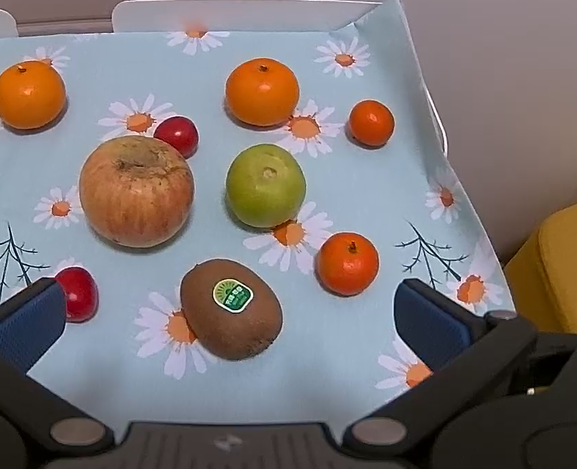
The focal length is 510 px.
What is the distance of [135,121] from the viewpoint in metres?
0.394

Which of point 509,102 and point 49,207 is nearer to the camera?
point 49,207

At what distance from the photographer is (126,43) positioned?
0.446m

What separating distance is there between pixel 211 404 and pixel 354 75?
31.2 centimetres

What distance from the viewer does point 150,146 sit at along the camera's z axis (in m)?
0.308

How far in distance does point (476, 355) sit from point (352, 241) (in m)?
0.233

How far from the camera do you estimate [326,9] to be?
1.505 feet

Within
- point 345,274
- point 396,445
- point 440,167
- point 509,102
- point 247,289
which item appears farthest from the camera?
point 509,102

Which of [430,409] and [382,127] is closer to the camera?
[430,409]

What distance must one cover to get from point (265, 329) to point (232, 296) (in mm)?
25

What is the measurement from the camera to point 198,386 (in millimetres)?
283

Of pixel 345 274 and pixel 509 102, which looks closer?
pixel 345 274

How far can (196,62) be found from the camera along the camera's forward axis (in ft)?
1.443

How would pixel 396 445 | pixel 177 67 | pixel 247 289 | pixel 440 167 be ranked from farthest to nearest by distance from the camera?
pixel 177 67 → pixel 440 167 → pixel 247 289 → pixel 396 445

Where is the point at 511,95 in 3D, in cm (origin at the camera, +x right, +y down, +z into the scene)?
(33.4, -19.3, 68.8)

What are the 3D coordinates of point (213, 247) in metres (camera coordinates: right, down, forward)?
(-0.049, 0.009, 0.337)

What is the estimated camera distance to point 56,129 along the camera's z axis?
37.9 centimetres

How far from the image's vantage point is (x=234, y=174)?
0.325m

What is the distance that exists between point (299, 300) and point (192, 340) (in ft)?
0.231

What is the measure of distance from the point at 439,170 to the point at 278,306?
0.164 m

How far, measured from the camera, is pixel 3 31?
0.430 meters

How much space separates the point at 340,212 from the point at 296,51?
0.187 m

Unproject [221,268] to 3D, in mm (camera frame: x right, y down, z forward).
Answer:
(-38, 20, 292)
